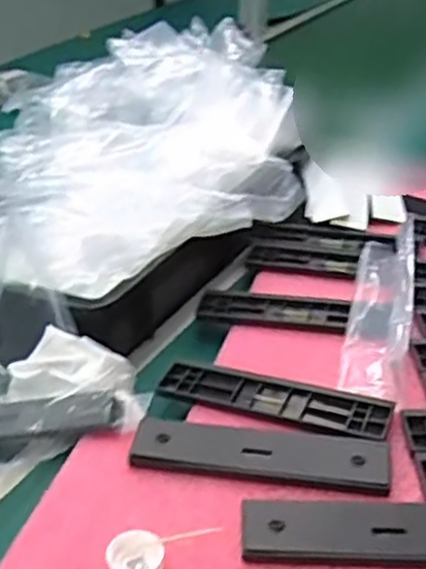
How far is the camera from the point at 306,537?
40.0 centimetres

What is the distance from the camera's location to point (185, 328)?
63.2cm

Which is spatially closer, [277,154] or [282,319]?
[282,319]

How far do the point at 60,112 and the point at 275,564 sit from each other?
561 mm

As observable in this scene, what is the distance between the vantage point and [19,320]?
1.941 feet

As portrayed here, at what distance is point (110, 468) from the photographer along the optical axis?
0.464 metres

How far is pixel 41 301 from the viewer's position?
571 mm

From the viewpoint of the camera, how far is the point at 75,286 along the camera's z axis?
1.880 feet

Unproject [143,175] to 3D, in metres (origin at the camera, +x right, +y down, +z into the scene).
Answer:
(-0.066, -0.101, 0.713)

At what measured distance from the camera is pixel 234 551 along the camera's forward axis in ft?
1.323

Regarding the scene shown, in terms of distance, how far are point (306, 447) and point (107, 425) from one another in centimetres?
13.1

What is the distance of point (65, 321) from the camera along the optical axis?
55.2 cm

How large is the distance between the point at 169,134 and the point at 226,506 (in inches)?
17.02

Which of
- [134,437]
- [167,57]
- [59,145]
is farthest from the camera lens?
[167,57]

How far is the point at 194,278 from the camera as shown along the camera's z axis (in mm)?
740

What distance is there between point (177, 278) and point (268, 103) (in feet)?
0.708

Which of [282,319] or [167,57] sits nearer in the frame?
[282,319]

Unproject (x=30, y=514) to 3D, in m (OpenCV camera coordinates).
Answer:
(-0.113, 0.143, 0.443)

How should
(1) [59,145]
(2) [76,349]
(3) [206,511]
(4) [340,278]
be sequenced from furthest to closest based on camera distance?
1. (1) [59,145]
2. (4) [340,278]
3. (2) [76,349]
4. (3) [206,511]

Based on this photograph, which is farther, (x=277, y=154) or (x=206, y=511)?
(x=277, y=154)

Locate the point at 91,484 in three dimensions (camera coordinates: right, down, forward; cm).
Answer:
(-7.6, 12.6, 45.4)

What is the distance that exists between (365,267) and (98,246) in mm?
231

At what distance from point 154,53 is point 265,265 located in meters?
0.312
